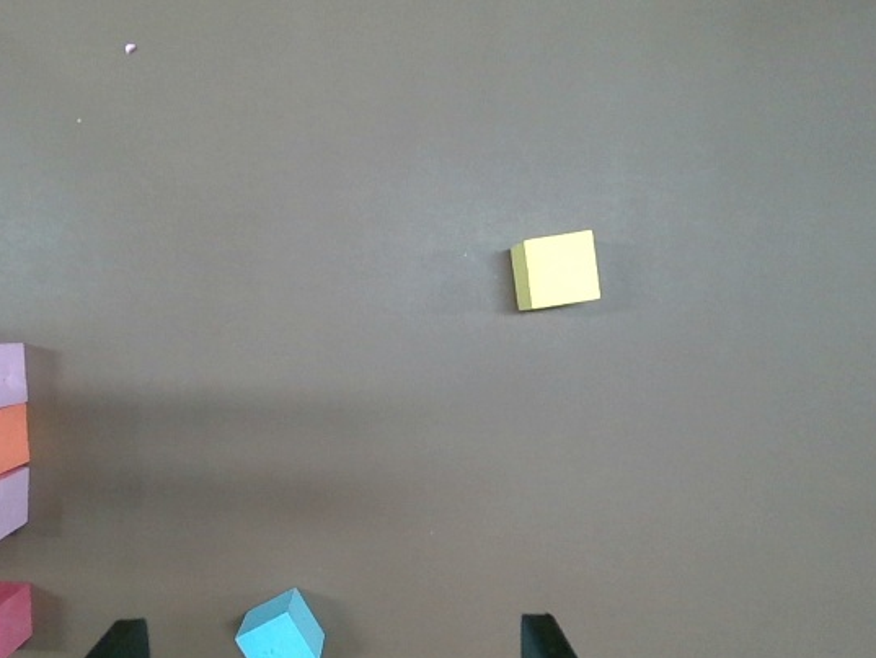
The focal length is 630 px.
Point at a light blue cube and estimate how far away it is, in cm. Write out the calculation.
Pixel: (279, 637)
Opposite edges: (246, 657), (315, 621)
Size in the image = √((315 - 246)² + (657 - 621)²) = 78 px
Physical size ≈ 7.4 cm
Depth = focal length × physical size / size in the image = 630 × 7.4 / 78 = 59.8 cm
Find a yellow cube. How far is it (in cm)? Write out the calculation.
Pixel: (555, 268)
Opposite edges: (551, 237), (560, 305)
Size in the image = √((560 - 551)² + (305 - 237)²) = 69 px
Physical size ≈ 5.7 cm
Depth = focal length × physical size / size in the image = 630 × 5.7 / 69 = 52.0 cm
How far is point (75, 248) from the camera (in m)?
0.611
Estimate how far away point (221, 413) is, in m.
0.627
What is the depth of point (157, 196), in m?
0.601
